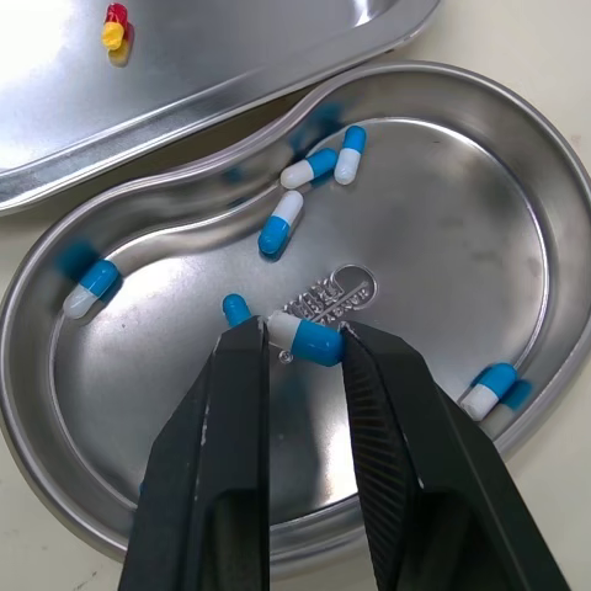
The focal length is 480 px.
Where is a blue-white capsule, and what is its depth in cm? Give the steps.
Pixel: (355, 140)
Edges: (341, 184), (358, 127)
Span in the image = √((358 - 341)² + (184 - 127)²) = 59 px
Real span ≈ 2.1 cm
Depth = focal length · real span / span in the image = 480 · 2.1 / 59 = 17.1 cm
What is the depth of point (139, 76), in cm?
17.7
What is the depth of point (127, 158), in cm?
13.8
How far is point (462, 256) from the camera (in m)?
0.155
